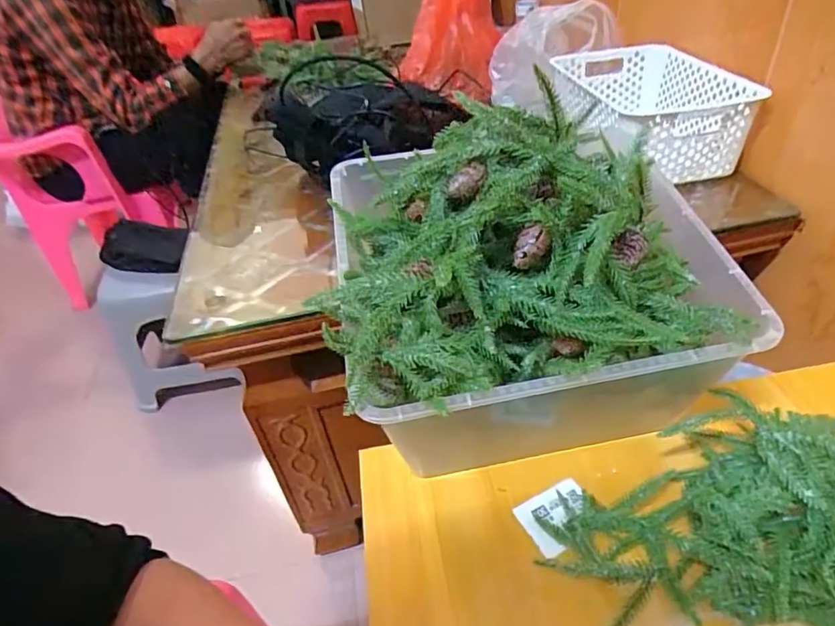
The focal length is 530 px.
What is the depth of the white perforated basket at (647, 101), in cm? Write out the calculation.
Edge pixels: (551, 58), (742, 151)
Actual span ≈ 33.1 cm
Apparent span = √((742 - 551)² + (151 - 58)²) = 212 px
Depth = focal length × actual span / apparent span = 530 × 33.1 / 212 = 82.8 cm
